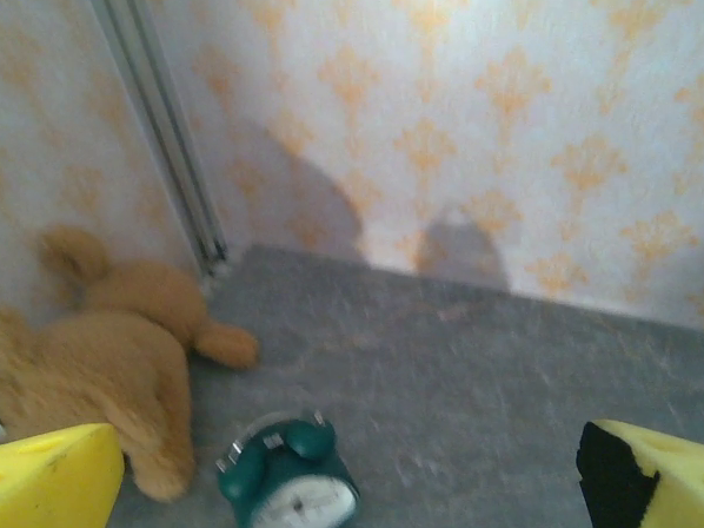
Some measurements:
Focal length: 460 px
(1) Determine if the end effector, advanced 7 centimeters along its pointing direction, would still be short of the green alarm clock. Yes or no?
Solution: yes
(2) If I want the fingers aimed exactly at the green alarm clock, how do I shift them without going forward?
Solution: Move the gripper 3.9 centimeters left and 17.5 centimeters down.
